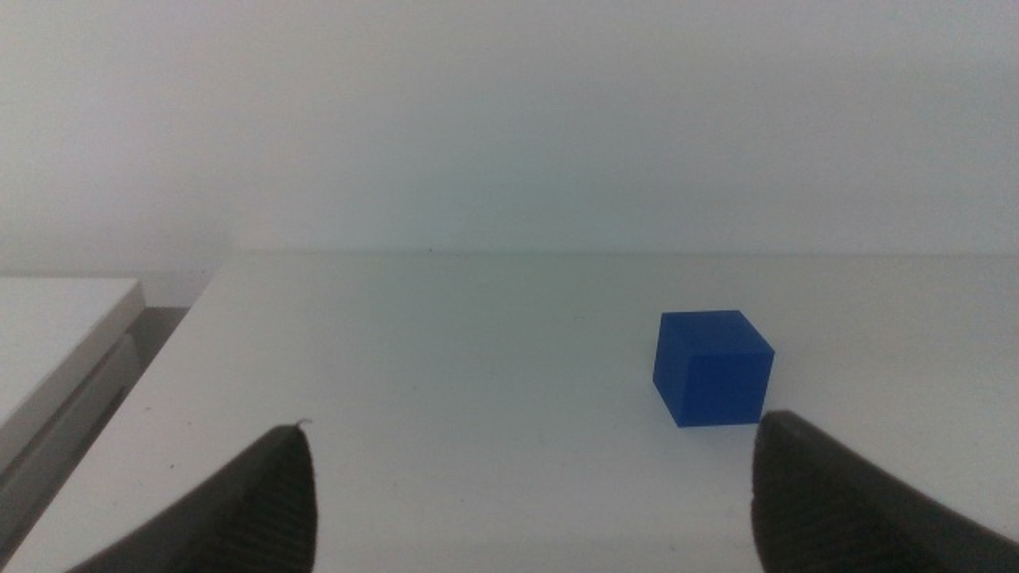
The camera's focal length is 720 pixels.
[request] distance from camera to the blue cube? Give it in millimeters. No need to be exact.
[reply] About 412 mm
[request] Can I get the width of the blue cube? Give it in millimeters. No need to be exact.
[reply] About 69 mm
